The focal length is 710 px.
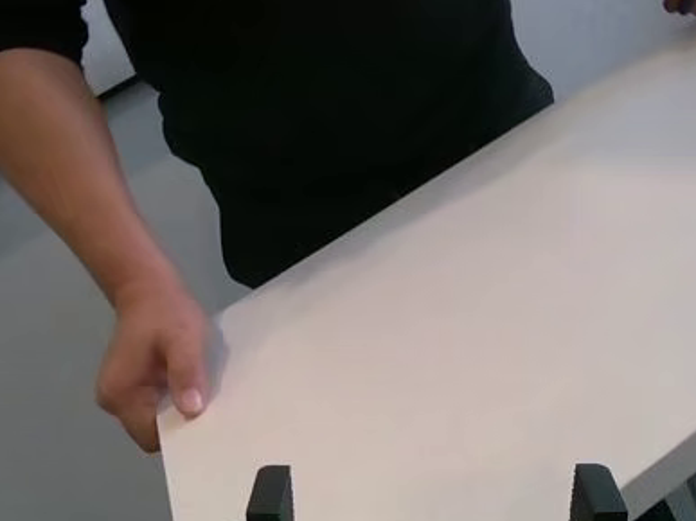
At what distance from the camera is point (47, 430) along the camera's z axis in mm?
1350

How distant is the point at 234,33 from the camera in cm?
63.1

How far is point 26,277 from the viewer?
1.285 m

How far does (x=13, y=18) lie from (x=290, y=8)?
0.217 meters

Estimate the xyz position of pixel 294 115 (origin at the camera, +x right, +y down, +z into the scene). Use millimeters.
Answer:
(-49, -134, 670)

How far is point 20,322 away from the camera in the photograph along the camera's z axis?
129.9 cm

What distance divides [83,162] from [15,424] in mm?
984

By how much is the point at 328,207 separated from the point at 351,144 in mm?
75

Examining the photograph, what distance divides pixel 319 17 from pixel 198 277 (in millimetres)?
832

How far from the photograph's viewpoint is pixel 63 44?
582 mm

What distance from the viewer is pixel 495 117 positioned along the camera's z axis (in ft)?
2.414

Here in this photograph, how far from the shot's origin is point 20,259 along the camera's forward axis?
1277mm

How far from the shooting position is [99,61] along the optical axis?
1256 mm

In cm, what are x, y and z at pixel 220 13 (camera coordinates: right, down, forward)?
(-10.8, -21.1, 62.1)

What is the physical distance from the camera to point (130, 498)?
1416 mm

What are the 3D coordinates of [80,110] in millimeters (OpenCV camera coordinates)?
(-203, -114, 554)

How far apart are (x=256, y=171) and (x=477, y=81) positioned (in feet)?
0.784

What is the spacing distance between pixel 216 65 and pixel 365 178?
0.177 m
